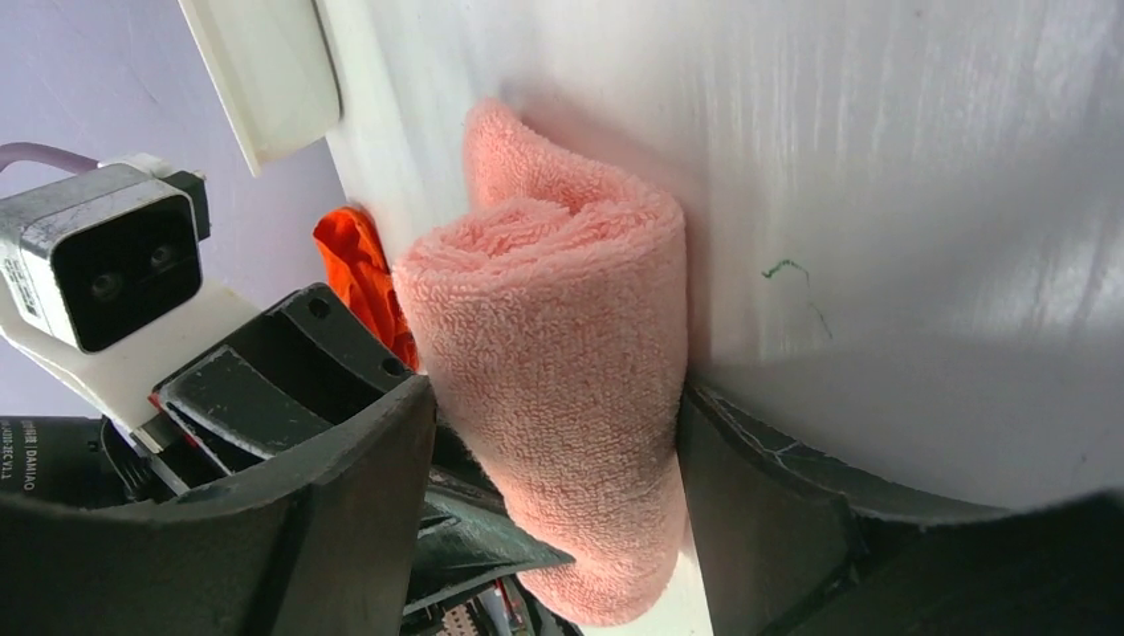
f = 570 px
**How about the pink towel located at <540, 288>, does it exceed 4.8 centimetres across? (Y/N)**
Y.

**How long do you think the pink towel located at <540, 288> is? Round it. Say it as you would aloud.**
Fourteen centimetres.

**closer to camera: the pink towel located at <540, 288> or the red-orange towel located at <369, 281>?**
The pink towel.

